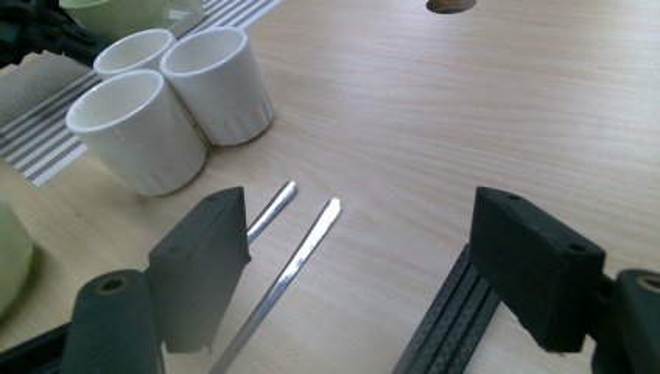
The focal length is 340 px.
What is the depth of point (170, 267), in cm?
6.6
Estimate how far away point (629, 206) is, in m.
0.172
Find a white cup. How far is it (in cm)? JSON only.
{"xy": [126, 120], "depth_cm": 19.5}
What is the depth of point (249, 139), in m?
0.261
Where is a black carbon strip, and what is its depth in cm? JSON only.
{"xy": [447, 335], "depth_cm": 14.8}
